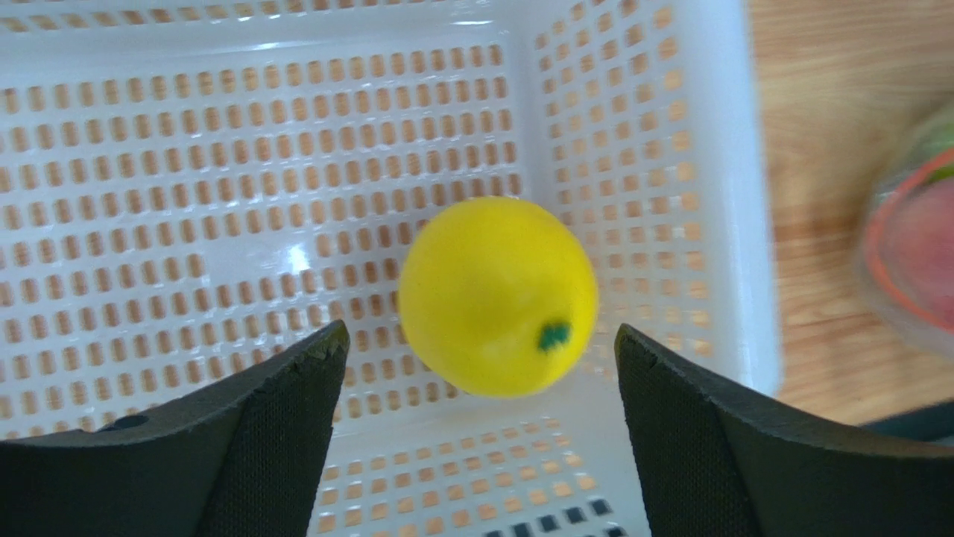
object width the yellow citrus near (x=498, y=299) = 7.6 cm
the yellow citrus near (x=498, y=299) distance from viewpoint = 16.7 cm
